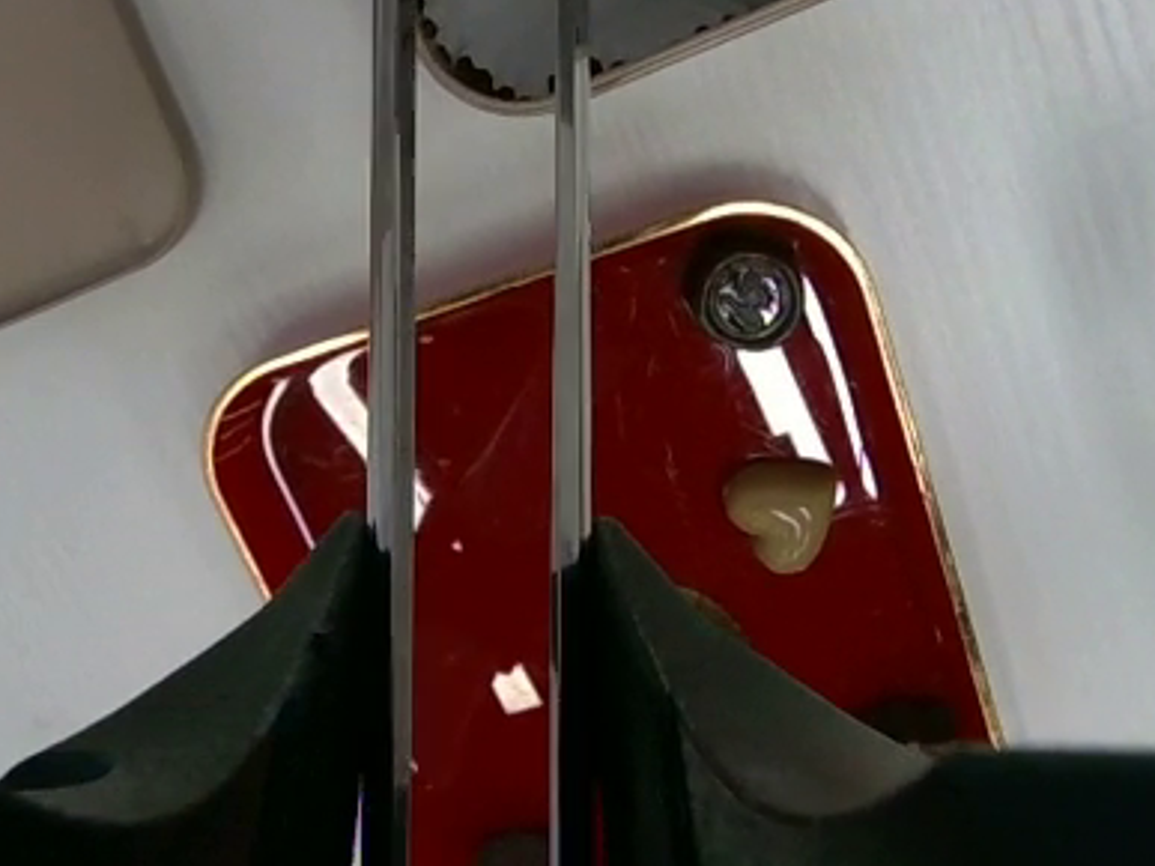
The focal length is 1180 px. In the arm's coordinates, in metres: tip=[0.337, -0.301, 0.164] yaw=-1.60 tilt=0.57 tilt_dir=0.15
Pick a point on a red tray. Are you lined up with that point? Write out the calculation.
Red tray: pixel (869, 622)
Spot straight below the gripper: (550, 295)
Error right in the picture ~ 0.086 m
Error up in the picture ~ -0.086 m
Picture right, in the arm's axes = (cos(yaw), sin(yaw)) = (cos(-1.60), sin(-1.60)) = (-0.029, -1.000)
Picture up, in the arm's axes = (-sin(yaw), cos(yaw)) = (1.000, -0.029)
Move = error right * picture right + error up * picture up = 0.086 * (-0.029, -1.000) + (-0.086) * (1.000, -0.029) = (-0.088, -0.084) m
New position = tip + move = (0.337, -0.301) + (-0.088, -0.084) = (0.249, -0.385) m
Distance to move = sqrt((-0.088)**2 + (-0.084)**2) = 0.122 m
Lined up (within 0.02 m)? 0.122 >= 0.02, so no
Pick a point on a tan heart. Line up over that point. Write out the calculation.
Tan heart: pixel (783, 500)
Spot straight below the gripper: (550, 295)
Error right in the picture ~ 0.058 m
Error up in the picture ~ -0.047 m
Picture right, in the arm's axes = (cos(yaw), sin(yaw)) = (cos(-1.60), sin(-1.60)) = (-0.029, -1.000)
Picture up, in the arm's axes = (-sin(yaw), cos(yaw)) = (1.000, -0.029)
Move = error right * picture right + error up * picture up = 0.058 * (-0.029, -1.000) + (-0.047) * (1.000, -0.029) = (-0.049, -0.057) m
New position = tip + move = (0.337, -0.301) + (-0.049, -0.057) = (0.288, -0.358) m
Distance to move = sqrt((-0.049)**2 + (-0.057)**2) = 0.075 m
Lined up to begin with (within 0.02 m)? 0.075 >= 0.02, so no
